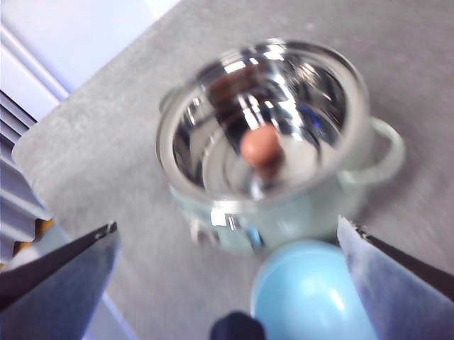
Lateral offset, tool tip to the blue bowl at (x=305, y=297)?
right: 7.9 centimetres
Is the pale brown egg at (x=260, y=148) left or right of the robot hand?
right
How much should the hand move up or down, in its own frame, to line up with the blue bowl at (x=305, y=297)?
down: 18.5 centimetres
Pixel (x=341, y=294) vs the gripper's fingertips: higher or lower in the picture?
lower
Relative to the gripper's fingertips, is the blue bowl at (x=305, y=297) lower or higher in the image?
lower
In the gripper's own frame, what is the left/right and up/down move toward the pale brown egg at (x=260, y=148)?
right: 3.4 centimetres, down: 4.4 centimetres
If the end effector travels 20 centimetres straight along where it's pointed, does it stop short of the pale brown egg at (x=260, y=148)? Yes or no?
yes
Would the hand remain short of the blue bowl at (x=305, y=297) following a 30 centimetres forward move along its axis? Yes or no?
no
